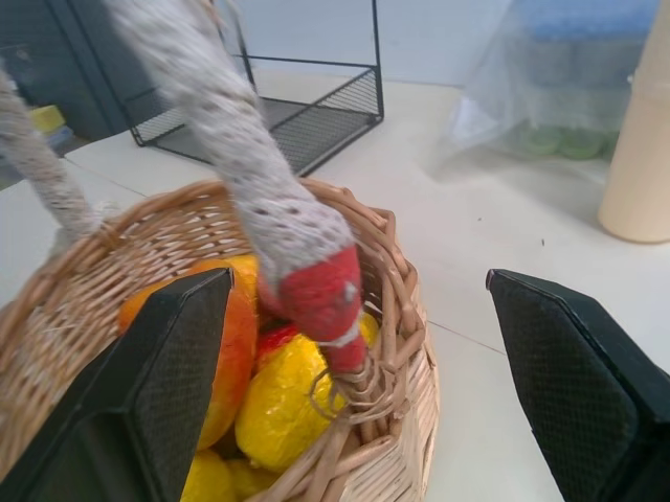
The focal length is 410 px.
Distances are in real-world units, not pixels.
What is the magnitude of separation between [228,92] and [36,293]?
18.3 centimetres

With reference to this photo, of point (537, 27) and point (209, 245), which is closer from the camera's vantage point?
point (209, 245)

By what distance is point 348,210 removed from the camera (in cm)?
20.2

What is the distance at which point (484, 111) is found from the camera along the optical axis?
1.290ft

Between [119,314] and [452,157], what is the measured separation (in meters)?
0.339

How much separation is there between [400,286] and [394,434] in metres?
0.058

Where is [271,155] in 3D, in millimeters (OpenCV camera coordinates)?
(-11, -18, 76)

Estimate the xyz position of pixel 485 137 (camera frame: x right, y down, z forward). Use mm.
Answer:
(152, -110, 399)

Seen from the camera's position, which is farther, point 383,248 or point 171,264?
point 171,264

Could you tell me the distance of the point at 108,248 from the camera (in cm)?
22.5

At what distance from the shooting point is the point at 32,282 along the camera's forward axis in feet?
0.652

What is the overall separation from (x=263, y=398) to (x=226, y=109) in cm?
14.3

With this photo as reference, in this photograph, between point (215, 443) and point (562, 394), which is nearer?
point (562, 394)

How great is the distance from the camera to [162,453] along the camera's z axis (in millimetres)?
62

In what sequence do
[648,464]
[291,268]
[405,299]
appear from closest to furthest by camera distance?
1. [648,464]
2. [291,268]
3. [405,299]

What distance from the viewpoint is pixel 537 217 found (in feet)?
1.095

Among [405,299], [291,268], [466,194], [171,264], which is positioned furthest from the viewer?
[466,194]

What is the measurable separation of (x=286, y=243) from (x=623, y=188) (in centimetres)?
30.6

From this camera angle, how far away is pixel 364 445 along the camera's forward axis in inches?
4.36

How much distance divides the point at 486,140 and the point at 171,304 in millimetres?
393

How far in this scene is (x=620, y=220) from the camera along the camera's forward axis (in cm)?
29.7

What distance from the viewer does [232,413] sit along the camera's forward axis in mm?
184

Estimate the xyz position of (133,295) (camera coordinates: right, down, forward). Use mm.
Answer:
(-114, 26, 239)
